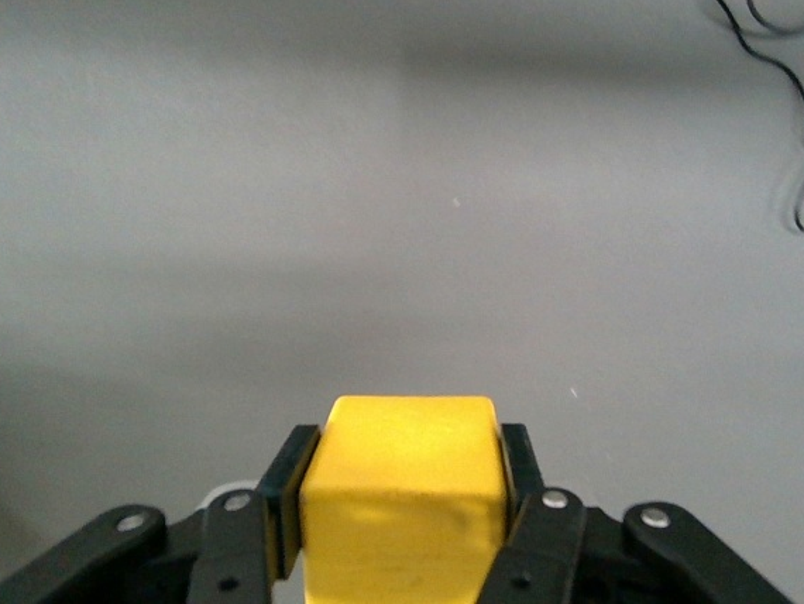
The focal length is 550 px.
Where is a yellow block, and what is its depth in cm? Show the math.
Position in the image: (404, 487)
Edge pixels: (301, 500), (505, 500)
Span in the image = 505 - 301 = 204 px
True span: about 4.6 cm
Distance = focal length * true span / span in the image = 550 * 4.6 / 204 = 12.4 cm
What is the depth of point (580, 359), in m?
0.572
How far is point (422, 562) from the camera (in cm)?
12.2
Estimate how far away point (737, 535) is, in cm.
60.6
